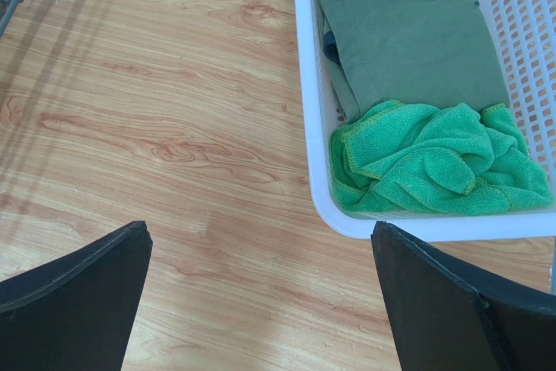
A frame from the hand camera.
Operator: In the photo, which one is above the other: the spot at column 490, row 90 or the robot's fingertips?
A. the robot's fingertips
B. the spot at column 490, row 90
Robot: B
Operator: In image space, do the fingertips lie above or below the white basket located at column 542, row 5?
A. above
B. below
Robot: B
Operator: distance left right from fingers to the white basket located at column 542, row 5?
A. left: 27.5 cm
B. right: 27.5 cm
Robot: B
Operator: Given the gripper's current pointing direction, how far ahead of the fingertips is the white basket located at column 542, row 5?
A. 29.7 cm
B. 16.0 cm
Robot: A
